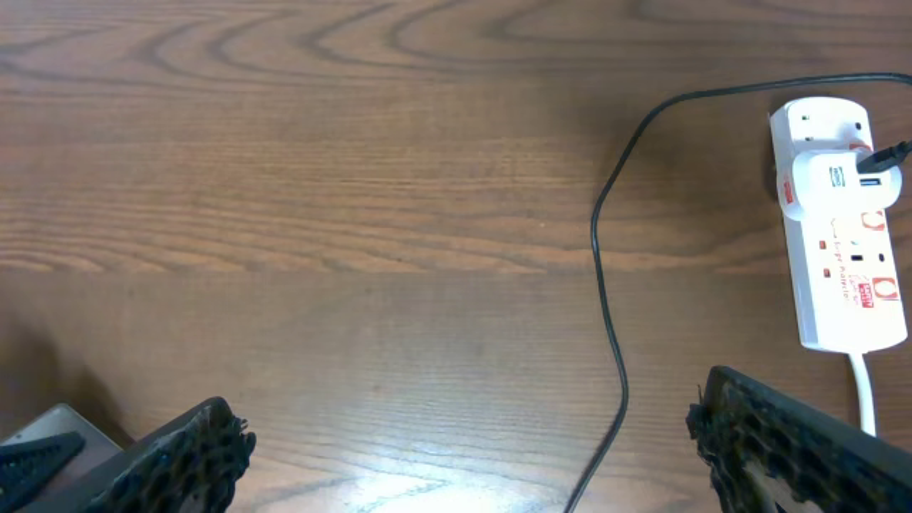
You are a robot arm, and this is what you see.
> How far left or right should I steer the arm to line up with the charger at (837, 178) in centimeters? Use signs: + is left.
-27.8
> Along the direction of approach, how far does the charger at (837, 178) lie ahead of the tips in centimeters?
25.6
